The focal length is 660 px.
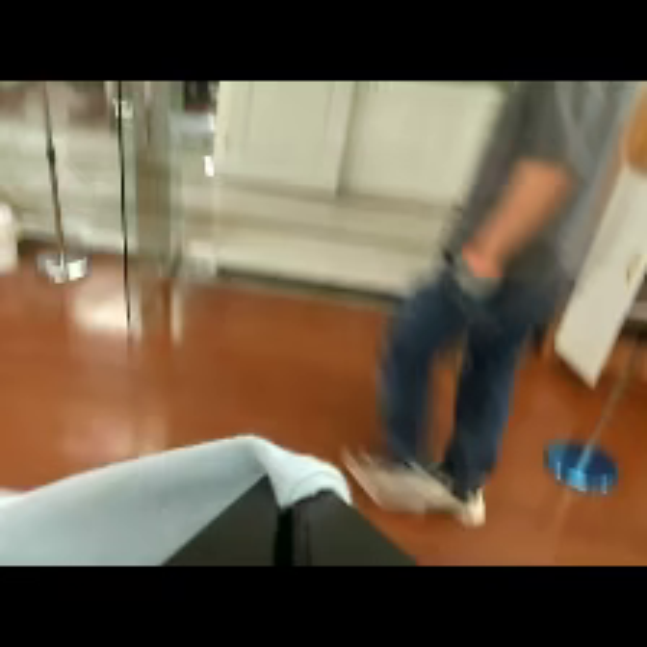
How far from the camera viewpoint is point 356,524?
0.499 feet

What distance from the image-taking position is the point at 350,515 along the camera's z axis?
15.8 cm

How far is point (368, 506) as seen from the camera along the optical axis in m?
1.952

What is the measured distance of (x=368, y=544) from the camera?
0.459ft

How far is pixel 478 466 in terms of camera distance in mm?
1926

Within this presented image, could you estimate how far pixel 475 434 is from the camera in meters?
1.902

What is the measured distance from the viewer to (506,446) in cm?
227.6

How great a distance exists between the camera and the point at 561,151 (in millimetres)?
1329
